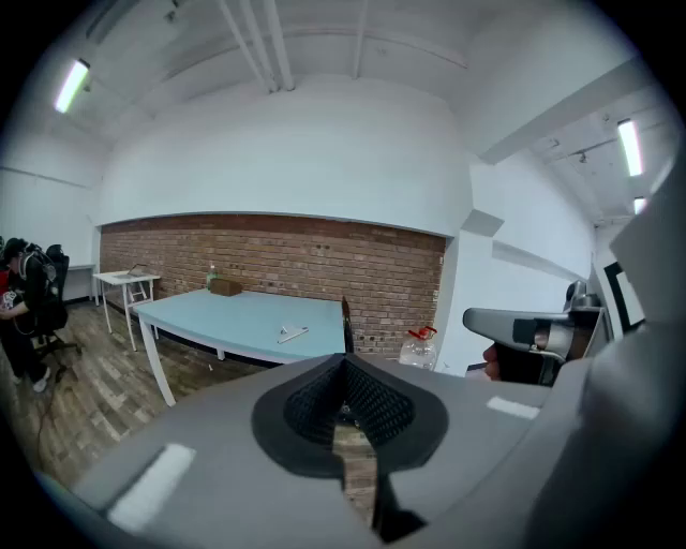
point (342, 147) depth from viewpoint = 1.10 meters
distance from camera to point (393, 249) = 1.32 meters
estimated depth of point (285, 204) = 1.13 meters
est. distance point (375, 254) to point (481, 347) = 1.46 meters
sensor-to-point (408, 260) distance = 1.33 meters
